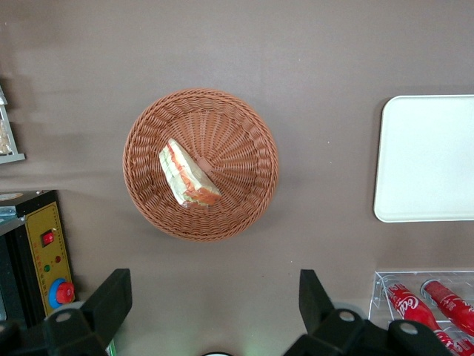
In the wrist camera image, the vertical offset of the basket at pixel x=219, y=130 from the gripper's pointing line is 0.09 m up.
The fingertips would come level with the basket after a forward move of 0.42 m.
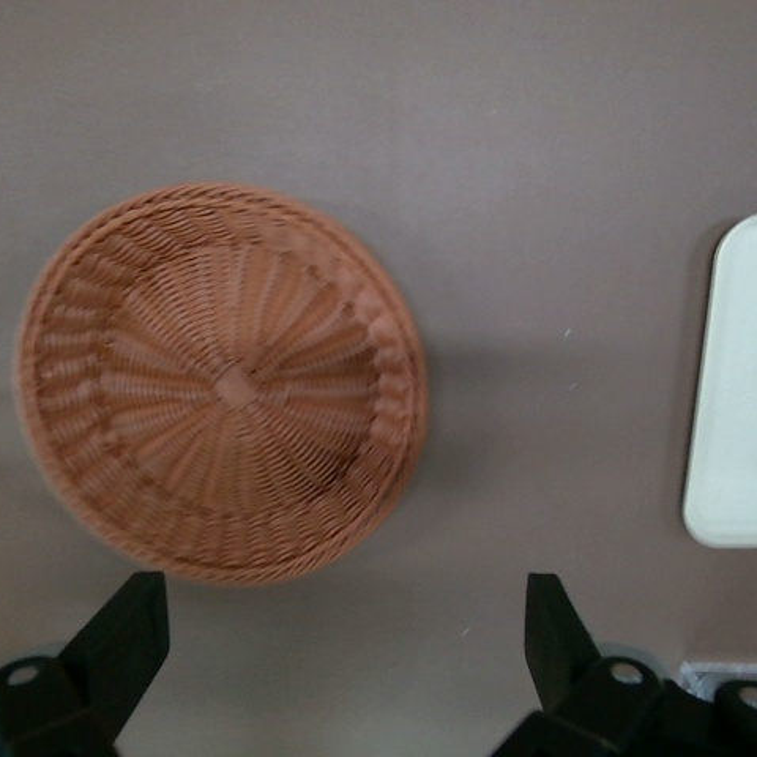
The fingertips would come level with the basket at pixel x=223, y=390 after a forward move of 0.31 m.
